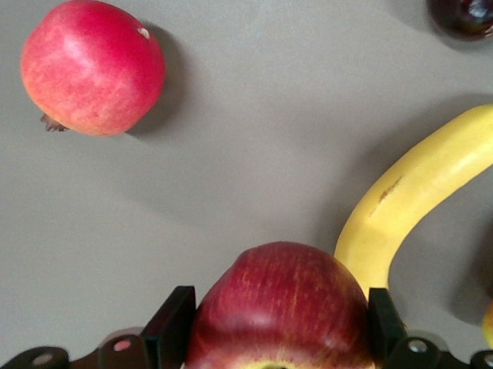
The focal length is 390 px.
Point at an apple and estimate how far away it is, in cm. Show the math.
Pixel: (279, 324)
Edges: (194, 324), (367, 324)
Size in the image = 367 − 194 = 173 px
Actual size ≈ 6.0 cm
Depth = focal length × actual size ÷ size in the image = 390 × 6.0 ÷ 173 = 13.5 cm
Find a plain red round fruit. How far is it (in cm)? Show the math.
Pixel: (92, 67)
Edges: (50, 117), (135, 19)
Size in the image = √((135 − 50)² + (117 − 19)²) = 130 px
Actual size ≈ 7.4 cm
Depth = focal length × actual size ÷ size in the image = 390 × 7.4 ÷ 130 = 22.2 cm
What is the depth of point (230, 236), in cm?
30.3
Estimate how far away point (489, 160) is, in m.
0.24
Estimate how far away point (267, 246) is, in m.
0.15
